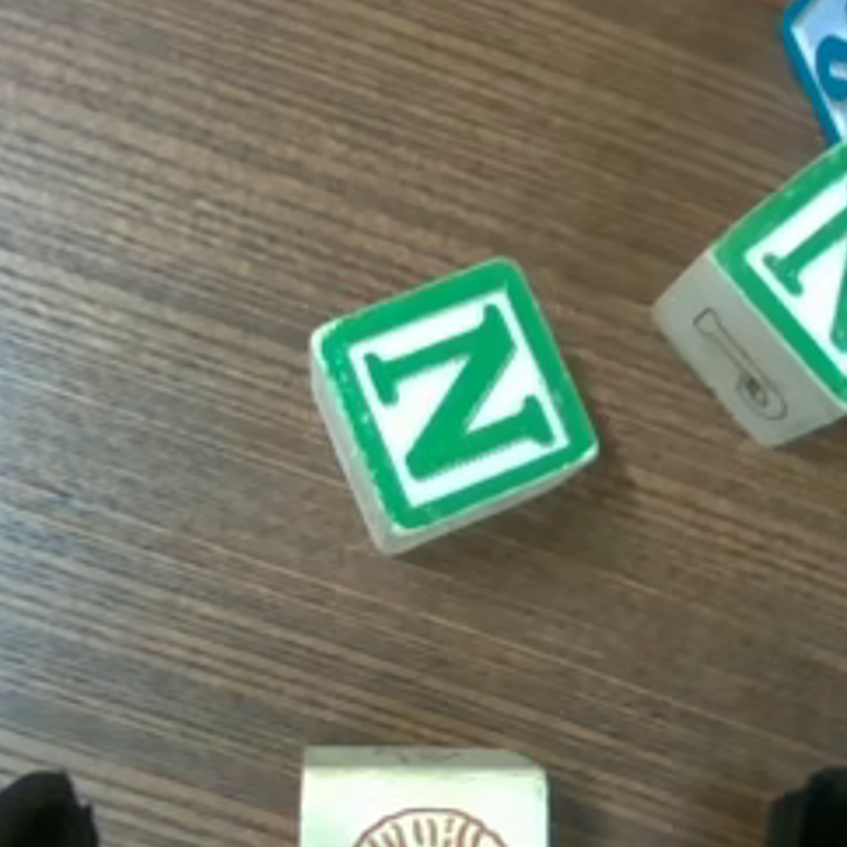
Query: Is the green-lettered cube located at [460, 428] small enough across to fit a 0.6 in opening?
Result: nope
